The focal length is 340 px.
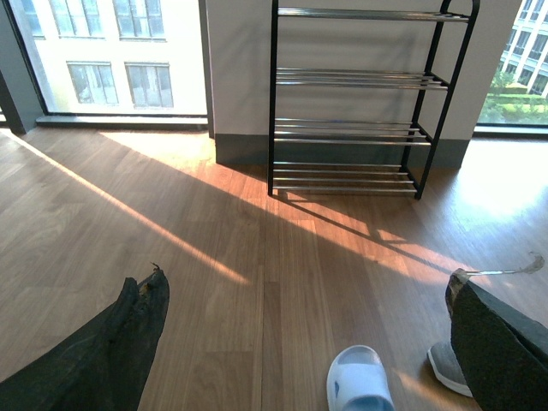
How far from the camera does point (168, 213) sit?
97.7 cm

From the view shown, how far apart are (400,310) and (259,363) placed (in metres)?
0.317

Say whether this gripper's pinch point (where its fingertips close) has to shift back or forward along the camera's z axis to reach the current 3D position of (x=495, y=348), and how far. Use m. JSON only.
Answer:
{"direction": "back", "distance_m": 0.023}

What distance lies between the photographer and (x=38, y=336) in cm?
62.8

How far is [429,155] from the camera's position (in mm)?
1100

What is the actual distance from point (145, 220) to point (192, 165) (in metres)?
0.358

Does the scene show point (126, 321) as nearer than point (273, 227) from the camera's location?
Yes

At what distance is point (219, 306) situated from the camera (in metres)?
0.716

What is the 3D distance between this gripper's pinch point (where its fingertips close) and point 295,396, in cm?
55.0

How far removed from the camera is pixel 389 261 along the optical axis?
833 millimetres

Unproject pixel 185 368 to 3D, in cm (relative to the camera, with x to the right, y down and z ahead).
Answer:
(-15.7, 28.1, 60.3)

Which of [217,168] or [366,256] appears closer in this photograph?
[366,256]

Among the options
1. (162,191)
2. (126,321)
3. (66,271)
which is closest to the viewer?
(126,321)

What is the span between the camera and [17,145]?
4.450 ft

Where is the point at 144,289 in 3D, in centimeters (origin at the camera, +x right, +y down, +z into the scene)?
(-3.3, 2.0, 8.6)

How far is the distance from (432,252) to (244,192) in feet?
1.870

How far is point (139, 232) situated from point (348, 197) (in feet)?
2.041

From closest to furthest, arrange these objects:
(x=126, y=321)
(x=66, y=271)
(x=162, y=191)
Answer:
(x=126, y=321), (x=66, y=271), (x=162, y=191)

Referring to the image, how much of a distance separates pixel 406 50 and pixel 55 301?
3.932 feet

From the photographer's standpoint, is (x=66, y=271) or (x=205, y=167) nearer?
(x=66, y=271)

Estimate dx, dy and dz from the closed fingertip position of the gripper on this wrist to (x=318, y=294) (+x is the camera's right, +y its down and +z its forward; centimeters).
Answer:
(9.0, 16.3, 64.3)

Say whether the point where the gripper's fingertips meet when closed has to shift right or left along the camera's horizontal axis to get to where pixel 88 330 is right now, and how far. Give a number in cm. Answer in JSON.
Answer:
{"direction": "left", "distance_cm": 4.8}

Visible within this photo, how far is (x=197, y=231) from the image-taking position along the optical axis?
91.0 cm

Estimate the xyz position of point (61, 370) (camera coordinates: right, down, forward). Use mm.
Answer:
(-39, 29, 62)

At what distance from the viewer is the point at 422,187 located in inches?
42.55

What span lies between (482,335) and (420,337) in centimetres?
67.0

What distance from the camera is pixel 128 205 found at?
3.317ft
